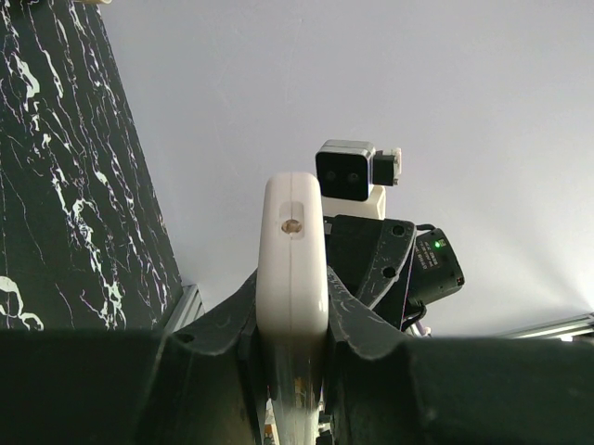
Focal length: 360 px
> Estimate the distance from the camera to point (x=389, y=262). [cm] Digits only.
22.9
> Compared to point (x=108, y=118), how much farther from the lens is point (x=444, y=194), in cm? Digits only.
24.1
> distance from camera to point (x=570, y=272), in cm? Digits only.
84.8
> Which is further off, point (x=76, y=32) or point (x=131, y=49)?
point (x=131, y=49)
